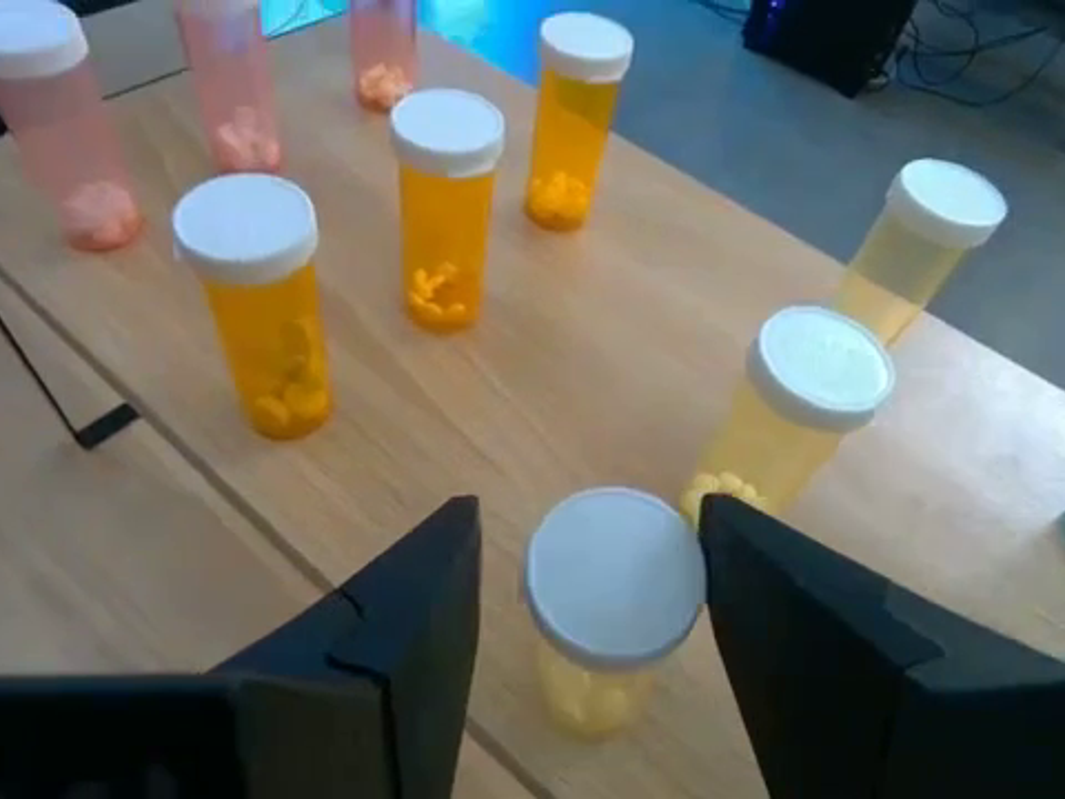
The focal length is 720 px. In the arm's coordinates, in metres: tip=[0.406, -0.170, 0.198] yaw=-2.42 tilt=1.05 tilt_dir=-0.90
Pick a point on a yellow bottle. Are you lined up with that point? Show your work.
Yellow bottle: pixel (611, 604)
Where the gripper would land, going straight down: (602, 522)
Offset right in the image ≈ 0.000 m
Offset up in the image ≈ -0.013 m
Image right, in the arm's axes = (cos(yaw), sin(yaw)) = (cos(-2.42), sin(-2.42)) = (-0.751, -0.661)
Image up, in the arm's axes = (-sin(yaw), cos(yaw)) = (0.661, -0.751)
Move = offset right * image right + offset up * image up = 0.000 * (-0.751, -0.661) + (-0.013) * (0.661, -0.751) = (-0.009, 0.010) m
New position = tip + move = (0.406, -0.170) + (-0.009, 0.010) = (0.397, -0.160) m
Length of the move = sqrt((-0.009)^2 + 0.010^2) = 0.013 m
Lined up (within 0.02 m)? 0.013 < 0.02, so yes
